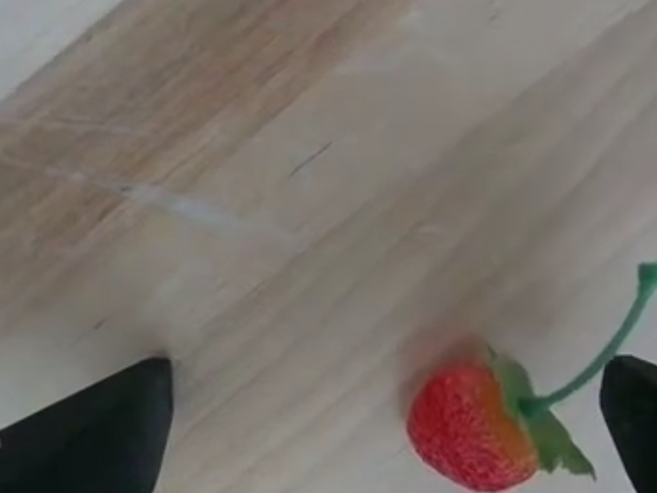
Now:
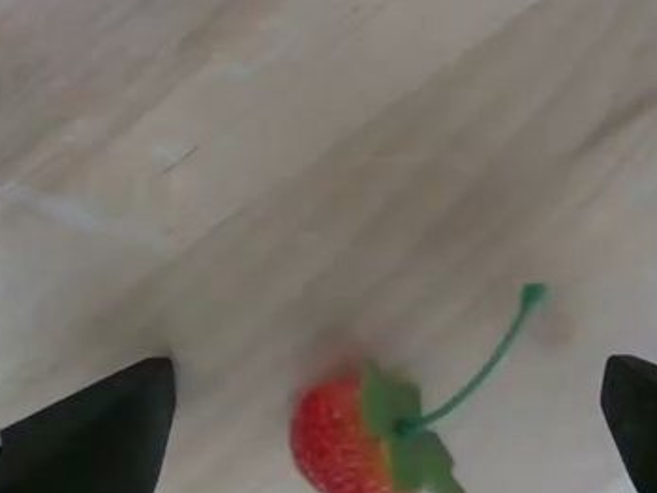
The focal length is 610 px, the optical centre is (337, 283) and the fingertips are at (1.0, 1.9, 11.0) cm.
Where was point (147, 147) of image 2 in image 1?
[279, 146]
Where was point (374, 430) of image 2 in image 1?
[508, 414]
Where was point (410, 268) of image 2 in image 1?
[524, 254]
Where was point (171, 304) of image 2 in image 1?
[297, 297]
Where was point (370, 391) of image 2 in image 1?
[495, 374]
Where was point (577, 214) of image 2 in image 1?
out of view
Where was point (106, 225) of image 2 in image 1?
[236, 223]
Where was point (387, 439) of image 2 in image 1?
[522, 422]
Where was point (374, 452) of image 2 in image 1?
[507, 433]
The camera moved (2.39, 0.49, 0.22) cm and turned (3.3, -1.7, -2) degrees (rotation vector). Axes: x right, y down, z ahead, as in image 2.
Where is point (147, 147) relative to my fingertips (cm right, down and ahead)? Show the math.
Match in image 1: (279, 146)
Lens distortion: small
Corrected for the turn = (279, 146) rotated by (-3.3, 1.7, 2) degrees = (302, 181)
Disparity in x = 302 - 147 = 155 px
Pixels from centre = 302 - 337 = -35 px
Depth = (focal length × move right - pixels from centre × move ahead) / disparity = (610 × 2.39 - (-35) × 0.22) / 155 = (1457.9 - (-7.7)) / 155 = 1465.6 / 155 = 9.5 cm
Right of the camera = (x - centre x) × depth / focal length = (147 - 337) × 9.5 / 610 = -3.0 cm
Down from the camera = (y - centre y) × depth / focal length = (147 - 283) × 9.5 / 610 = -2.1 cm
From the fingertips = (right, down, depth) - fingertips = (-3.0, -2.1, 9.5) - (1.0, 1.9, 11.0) = (-4.0, -4.0, -1.5) cm
Would the fingertips close on that exact spot? no
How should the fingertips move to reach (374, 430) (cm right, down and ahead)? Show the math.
Match in image 1: (508, 414)
Lens distortion: small
Corrected for the turn = (508, 414) rotated by (-3.3, 1.7, 2) degrees = (525, 459)
Disparity in x = 525 - 374 = 151 px
Pixels from centre = 525 - 337 = 188 px
Depth = (focal length × move right - pixels from centre × move ahead) / disparity = (610 × 2.39 - 188 × 0.22) / 151 = (1457.9 - 41.36) / 151 = 1416.54 / 151 = 9.4 cm
Right of the camera = (x - centre x) × depth / focal length = (374 - 337) × 9.4 / 610 = 0.6 cm
Down from the camera = (y - centre y) × depth / focal length = (430 - 283) × 9.4 / 610 = 2.3 cm
From the fingertips = (right, down, depth) - fingertips = (0.6, 2.3, 9.4) - (1.0, 1.9, 11.0) = (-0.4, 0.4, -1.6) cm
Would the fingertips close on that exact spot? yes
